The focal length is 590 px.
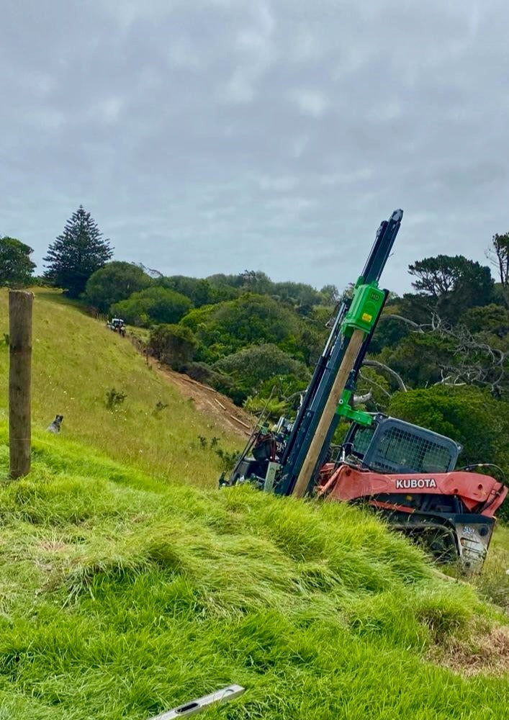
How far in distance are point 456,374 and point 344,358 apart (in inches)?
729

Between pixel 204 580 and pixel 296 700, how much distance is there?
1036mm

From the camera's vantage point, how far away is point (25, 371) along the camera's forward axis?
538 cm

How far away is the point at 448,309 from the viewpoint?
3350 cm

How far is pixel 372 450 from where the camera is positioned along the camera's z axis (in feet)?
24.1

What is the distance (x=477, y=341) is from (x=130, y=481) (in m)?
21.3

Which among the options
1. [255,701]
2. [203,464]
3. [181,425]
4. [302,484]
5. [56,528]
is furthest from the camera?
[181,425]

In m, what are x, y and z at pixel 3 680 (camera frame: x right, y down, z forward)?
(-1.14, 1.46, 2.69)

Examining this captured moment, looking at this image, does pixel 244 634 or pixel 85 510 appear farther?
pixel 85 510

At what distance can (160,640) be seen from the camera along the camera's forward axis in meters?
3.05

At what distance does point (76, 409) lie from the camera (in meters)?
14.2

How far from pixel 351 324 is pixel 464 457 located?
42.0 ft

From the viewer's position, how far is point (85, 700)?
260cm

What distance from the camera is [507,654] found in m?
3.75

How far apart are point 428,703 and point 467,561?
160 inches

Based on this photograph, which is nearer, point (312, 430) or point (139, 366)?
point (312, 430)

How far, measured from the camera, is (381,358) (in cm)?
2812

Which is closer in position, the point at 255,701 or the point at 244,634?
the point at 255,701

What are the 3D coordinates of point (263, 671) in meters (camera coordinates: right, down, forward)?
(0.05, 1.61, 3.04)

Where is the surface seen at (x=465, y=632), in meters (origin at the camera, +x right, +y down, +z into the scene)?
(1.38, 1.79, 3.87)

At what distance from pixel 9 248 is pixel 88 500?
4366 cm

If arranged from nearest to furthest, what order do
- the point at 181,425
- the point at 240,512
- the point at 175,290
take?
the point at 240,512, the point at 181,425, the point at 175,290

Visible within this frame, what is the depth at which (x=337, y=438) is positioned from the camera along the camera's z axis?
58.6 ft
